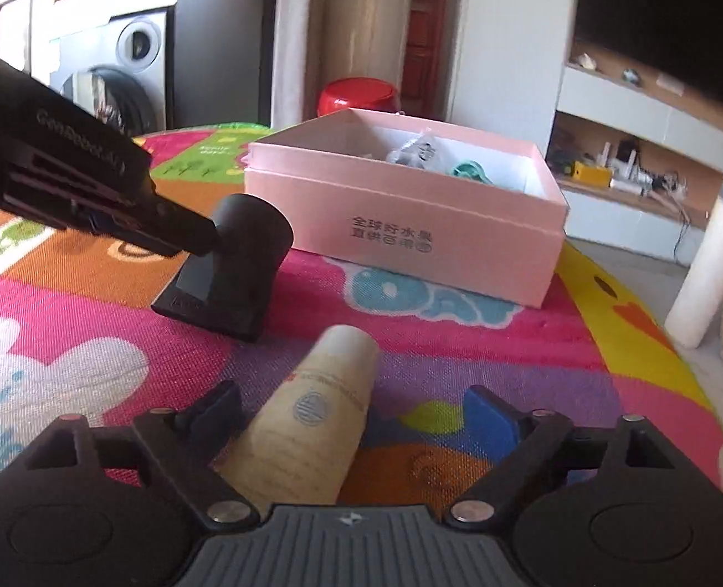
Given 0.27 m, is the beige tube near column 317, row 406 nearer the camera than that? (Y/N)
Y.
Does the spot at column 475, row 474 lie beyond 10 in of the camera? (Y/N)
N.
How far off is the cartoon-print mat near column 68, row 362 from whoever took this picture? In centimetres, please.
16.2 cm.
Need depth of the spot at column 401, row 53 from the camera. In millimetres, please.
1385 mm.
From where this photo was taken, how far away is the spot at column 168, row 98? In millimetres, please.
1192 mm.
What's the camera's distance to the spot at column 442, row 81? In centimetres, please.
161.6 cm.
